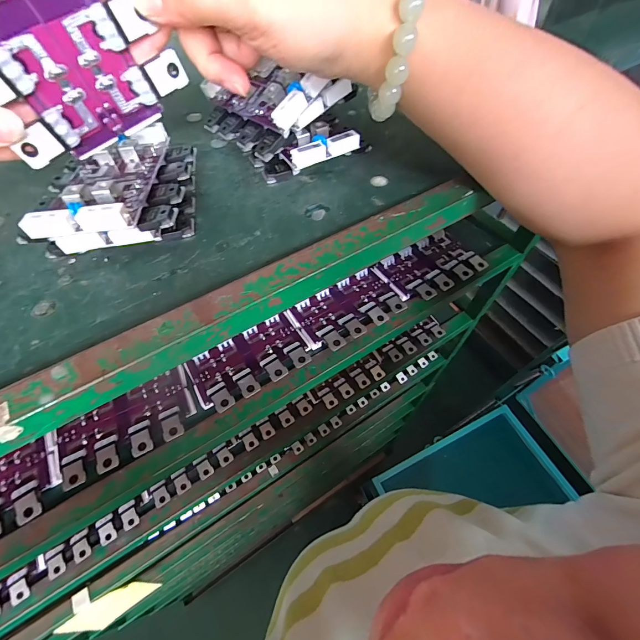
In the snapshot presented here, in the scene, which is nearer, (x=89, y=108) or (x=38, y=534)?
(x=89, y=108)

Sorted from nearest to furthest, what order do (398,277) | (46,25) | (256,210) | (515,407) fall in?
(46,25) < (256,210) < (398,277) < (515,407)

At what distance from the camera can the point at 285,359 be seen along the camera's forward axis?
29.2 centimetres

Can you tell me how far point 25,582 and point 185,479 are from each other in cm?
16.7

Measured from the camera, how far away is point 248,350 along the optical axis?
309 millimetres

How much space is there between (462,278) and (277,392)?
21.9cm

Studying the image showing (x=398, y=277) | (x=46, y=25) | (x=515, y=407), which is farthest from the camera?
(x=515, y=407)

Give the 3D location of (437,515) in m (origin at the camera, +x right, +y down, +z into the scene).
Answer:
(0.097, 0.162, 0.275)

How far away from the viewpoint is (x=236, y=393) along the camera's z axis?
0.275 meters

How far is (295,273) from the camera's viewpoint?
0.183m

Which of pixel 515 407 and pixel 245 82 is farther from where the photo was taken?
pixel 515 407

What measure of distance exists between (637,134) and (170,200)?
0.885ft

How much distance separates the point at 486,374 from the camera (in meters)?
1.578

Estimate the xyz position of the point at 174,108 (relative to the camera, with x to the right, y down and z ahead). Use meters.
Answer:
(-0.134, -0.194, 0.303)

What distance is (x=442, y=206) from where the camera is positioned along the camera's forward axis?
20.8cm

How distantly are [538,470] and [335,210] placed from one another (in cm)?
124.9

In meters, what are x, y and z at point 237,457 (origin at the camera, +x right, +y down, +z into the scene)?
(-0.096, 0.160, 0.386)

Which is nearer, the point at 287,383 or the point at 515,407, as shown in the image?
the point at 287,383

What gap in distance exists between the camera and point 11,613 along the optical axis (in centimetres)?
31.6

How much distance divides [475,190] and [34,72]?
24.1 centimetres

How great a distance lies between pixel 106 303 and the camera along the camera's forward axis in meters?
0.183

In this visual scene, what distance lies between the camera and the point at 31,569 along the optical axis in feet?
1.101

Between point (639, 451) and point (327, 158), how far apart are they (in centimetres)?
26.7
